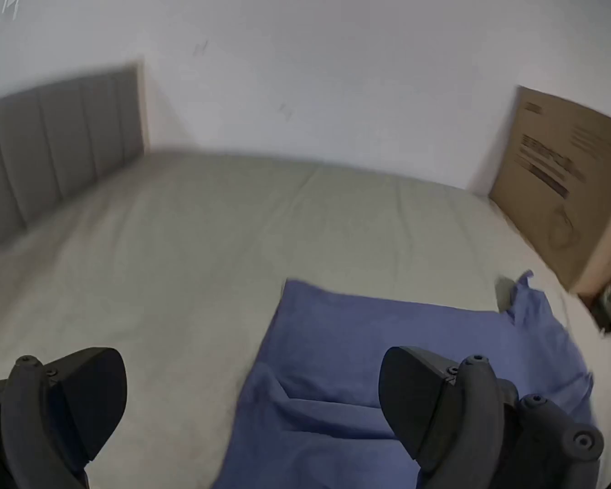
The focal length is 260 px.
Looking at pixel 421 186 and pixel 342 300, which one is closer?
pixel 342 300

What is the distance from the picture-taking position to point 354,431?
239mm

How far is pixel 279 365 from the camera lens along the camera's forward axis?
295 millimetres

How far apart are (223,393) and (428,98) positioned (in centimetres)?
100.9

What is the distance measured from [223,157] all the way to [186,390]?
805mm

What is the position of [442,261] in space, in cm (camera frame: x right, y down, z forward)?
(30.0, 4.0, 52.1)

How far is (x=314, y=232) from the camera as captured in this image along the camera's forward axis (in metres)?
0.540

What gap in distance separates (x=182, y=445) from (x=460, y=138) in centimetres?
114.6

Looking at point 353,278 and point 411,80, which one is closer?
point 353,278

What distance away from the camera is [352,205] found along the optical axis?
663 mm

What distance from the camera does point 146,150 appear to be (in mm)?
881

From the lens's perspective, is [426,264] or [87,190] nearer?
[426,264]

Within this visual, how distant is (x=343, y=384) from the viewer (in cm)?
28.5

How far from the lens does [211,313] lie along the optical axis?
0.338m

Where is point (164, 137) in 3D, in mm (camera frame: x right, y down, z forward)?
(-571, -445, 894)

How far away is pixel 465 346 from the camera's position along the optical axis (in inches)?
13.45

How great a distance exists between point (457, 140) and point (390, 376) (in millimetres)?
1041

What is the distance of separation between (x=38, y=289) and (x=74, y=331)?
0.145m

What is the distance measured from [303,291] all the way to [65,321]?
0.374 meters

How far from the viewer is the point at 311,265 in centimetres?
45.3

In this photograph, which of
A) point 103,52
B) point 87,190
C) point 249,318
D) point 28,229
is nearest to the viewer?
point 249,318

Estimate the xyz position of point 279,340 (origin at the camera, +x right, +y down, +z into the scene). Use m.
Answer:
(-0.030, 0.126, 0.324)

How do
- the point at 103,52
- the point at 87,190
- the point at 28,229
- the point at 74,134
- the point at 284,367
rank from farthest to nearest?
the point at 103,52
the point at 87,190
the point at 74,134
the point at 28,229
the point at 284,367
